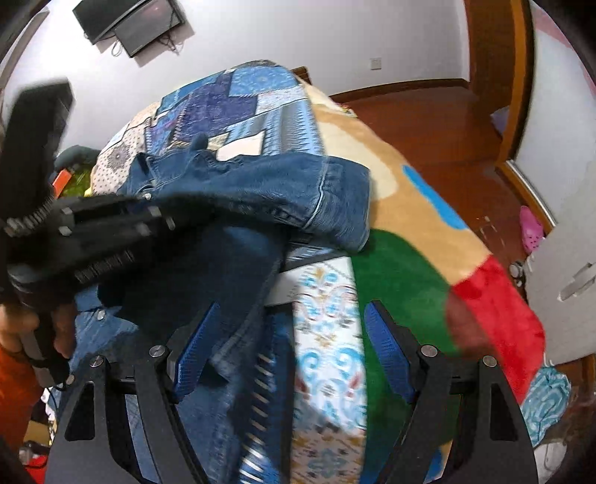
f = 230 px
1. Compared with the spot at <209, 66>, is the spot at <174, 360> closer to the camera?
yep
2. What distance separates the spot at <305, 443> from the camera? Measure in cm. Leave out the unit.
10.0
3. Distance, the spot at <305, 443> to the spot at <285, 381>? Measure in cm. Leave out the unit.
4.6
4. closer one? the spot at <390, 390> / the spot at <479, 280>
spot at <390, 390>
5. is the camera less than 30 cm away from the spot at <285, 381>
yep
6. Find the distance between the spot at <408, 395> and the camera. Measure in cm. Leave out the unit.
5.9
